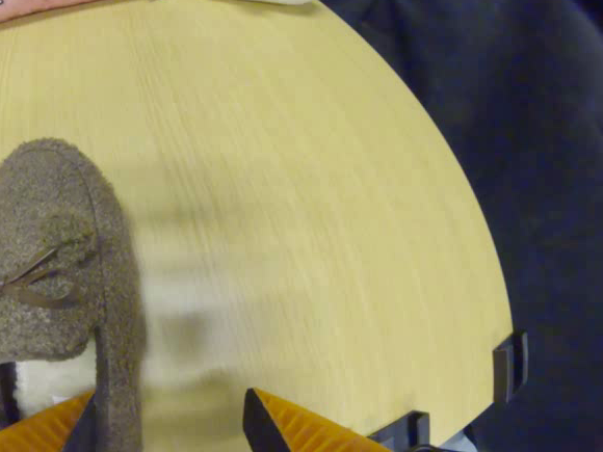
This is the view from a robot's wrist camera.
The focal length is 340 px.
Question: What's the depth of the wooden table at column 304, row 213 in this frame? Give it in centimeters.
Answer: It's roughly 24.7 centimeters from the lens.

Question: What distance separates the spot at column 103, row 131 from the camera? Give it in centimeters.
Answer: 20.8 centimeters.

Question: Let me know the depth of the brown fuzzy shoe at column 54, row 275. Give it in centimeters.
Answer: Roughly 9.9 centimeters from the viewpoint.

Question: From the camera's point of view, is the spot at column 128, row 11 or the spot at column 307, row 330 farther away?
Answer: I'd go with the spot at column 128, row 11.

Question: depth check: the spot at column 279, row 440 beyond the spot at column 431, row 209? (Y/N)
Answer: N

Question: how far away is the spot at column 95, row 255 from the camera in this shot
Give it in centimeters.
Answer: Around 11.7 centimeters.

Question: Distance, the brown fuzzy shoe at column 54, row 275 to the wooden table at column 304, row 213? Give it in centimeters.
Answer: Around 17.8 centimeters.

